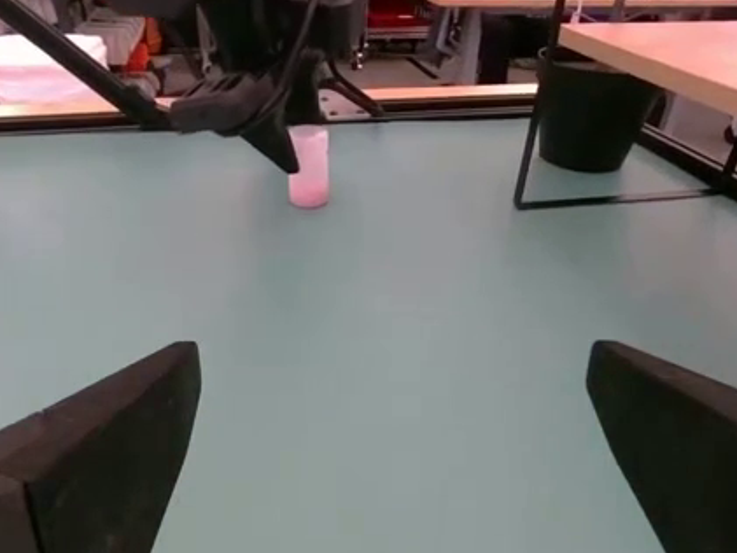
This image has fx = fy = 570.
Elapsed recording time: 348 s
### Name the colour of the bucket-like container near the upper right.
Black

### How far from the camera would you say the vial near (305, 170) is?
44.8cm

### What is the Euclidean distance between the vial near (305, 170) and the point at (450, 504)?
28.6cm

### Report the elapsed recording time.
The elapsed recording time is 348 seconds.

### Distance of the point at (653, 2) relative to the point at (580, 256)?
248.1cm

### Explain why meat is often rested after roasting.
Resting lets the meat hold on to more of its juices when it is cut.

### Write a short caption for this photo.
Robot gripper over a pale green tabletop

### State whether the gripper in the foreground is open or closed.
The gripper is open.

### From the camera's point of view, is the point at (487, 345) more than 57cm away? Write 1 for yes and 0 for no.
0

